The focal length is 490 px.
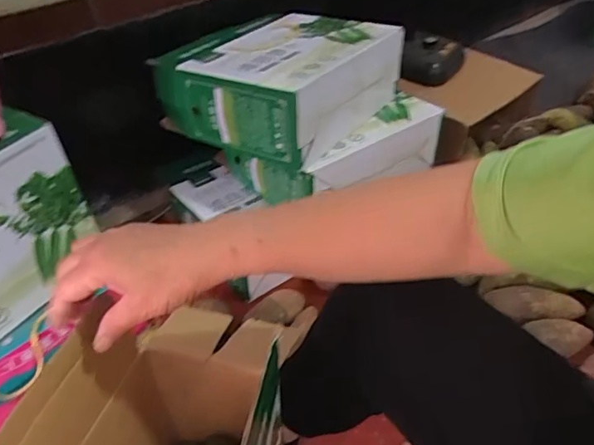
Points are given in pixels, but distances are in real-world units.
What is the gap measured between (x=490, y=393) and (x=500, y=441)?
4.9cm

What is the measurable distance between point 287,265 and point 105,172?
1.27 metres

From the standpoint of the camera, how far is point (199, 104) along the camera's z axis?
876 millimetres

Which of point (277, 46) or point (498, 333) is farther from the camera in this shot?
point (277, 46)

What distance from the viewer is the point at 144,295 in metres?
0.33

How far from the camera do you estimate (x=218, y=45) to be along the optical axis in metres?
0.96

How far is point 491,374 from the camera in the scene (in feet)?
1.58

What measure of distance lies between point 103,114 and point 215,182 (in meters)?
0.48

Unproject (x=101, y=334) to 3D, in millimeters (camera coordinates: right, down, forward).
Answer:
(-143, 83, 349)

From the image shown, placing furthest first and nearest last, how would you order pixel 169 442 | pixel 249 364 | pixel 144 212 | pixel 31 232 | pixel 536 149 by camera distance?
pixel 144 212
pixel 31 232
pixel 169 442
pixel 249 364
pixel 536 149

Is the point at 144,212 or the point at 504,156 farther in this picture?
the point at 144,212

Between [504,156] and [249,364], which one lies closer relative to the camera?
[504,156]

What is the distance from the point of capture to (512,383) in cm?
47.9

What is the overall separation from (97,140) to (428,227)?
126.5cm

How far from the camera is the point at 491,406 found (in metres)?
0.48

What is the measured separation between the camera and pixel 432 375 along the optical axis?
1.605 ft

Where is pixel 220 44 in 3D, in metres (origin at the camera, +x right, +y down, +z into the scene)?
(-0.150, -0.348, 0.964)

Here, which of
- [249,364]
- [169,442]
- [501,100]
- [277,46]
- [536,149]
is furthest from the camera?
[501,100]

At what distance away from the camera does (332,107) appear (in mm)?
854

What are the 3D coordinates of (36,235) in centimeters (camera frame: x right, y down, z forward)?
(-41.1, 2.0, 75.5)

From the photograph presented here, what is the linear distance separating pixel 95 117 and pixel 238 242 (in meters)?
1.16

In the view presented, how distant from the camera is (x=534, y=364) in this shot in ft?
1.56

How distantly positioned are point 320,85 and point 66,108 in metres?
0.84
